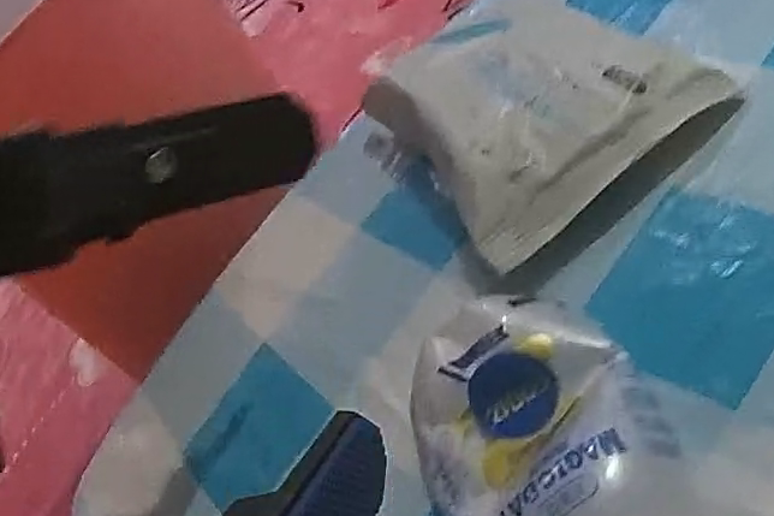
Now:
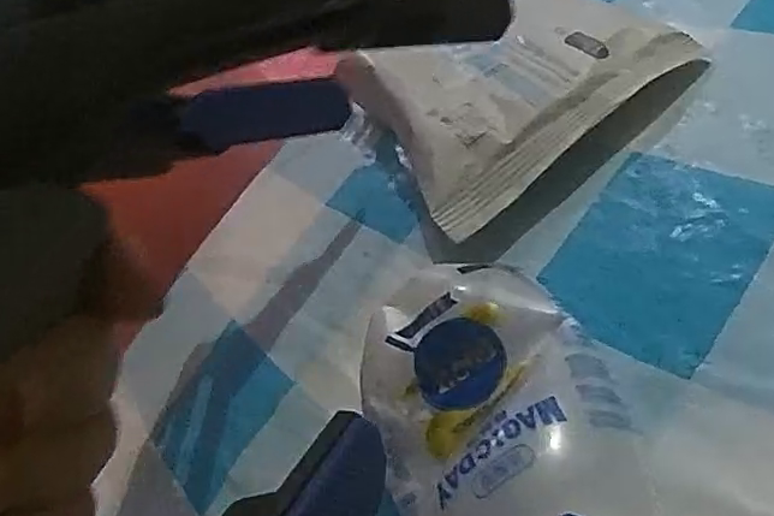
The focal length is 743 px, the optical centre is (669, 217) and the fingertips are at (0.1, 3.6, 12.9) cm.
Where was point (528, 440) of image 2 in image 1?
[590, 470]
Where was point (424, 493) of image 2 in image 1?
out of view
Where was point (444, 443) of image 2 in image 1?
[501, 471]
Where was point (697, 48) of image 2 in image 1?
[732, 85]
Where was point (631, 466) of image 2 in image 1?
[685, 492]
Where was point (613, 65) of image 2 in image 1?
[650, 101]
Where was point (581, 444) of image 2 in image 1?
[639, 473]
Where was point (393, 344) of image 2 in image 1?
[446, 375]
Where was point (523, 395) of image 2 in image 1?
[581, 426]
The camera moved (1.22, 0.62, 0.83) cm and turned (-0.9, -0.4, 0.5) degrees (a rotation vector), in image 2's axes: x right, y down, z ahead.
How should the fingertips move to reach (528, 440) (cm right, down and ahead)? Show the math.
Same point in image 1: (590, 470)
Lens distortion: small
Corrected for the turn = (590, 470) rotated by (0.9, 0.4, -0.5) degrees = (598, 458)
Parallax in x = 598 − 528 = 70 px
Pixels from centre = 598 − 669 = -71 px
Depth = (focal length × move right − pixels from centre × move ahead) ÷ parallax = (743 × 1.22 − (-71) × 0.83) ÷ 70 = (906.46 − (-58.93)) ÷ 70 = 965.39 ÷ 70 = 13.8 cm
Right of the camera ≈ -2.8 cm
Down from the camera ≈ 4.3 cm
From the fingertips = (right, down, depth) − fingertips = (-2.8, 4.3, 13.8) − (0.1, 3.6, 12.9) = (-2.9, 0.7, 0.9) cm
Between the fingers? maybe
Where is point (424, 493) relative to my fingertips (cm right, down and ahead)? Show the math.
Same point in image 1: out of view, so can't triangulate
Estimated depth ≈ 14.3 cm
Right of the camera ≈ -5.2 cm
Down from the camera ≈ 5.8 cm
From the fingertips = (right, down, depth) − fingertips = (-5.2, 5.8, 14.3) − (0.1, 3.6, 12.9) = (-5.3, 2.2, 1.4) cm
Between the fingers? no
